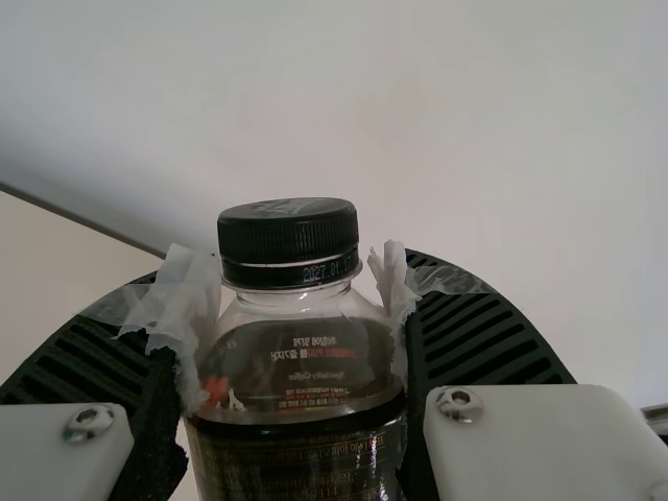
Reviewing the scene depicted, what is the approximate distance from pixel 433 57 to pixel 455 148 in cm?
11.4

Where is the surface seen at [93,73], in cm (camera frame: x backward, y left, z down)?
(-36.3, 21.6, -15.3)

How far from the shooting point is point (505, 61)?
374mm

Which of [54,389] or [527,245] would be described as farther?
[527,245]

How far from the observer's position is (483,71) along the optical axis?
37.9 cm

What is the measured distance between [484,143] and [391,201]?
132 millimetres

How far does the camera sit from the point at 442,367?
0.080 metres

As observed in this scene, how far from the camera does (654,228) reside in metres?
0.580

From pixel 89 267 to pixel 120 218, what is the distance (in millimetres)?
108

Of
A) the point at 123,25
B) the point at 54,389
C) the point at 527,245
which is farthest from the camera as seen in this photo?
the point at 527,245

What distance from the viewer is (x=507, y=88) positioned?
39.4cm

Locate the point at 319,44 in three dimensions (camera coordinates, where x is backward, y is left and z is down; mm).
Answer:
(-359, 12, -177)

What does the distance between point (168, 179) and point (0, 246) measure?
173 mm

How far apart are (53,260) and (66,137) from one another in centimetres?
12.7

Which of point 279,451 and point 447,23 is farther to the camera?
point 447,23

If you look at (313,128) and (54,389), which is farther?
(313,128)

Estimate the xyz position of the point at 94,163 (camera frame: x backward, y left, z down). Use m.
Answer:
(-0.445, 0.264, -0.089)

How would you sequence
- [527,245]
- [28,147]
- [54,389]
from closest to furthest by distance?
[54,389] → [28,147] → [527,245]

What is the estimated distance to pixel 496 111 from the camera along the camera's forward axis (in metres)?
0.415

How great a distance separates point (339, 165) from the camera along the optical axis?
469 millimetres

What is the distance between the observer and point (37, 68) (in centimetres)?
35.3

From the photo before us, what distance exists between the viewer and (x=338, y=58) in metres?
0.370
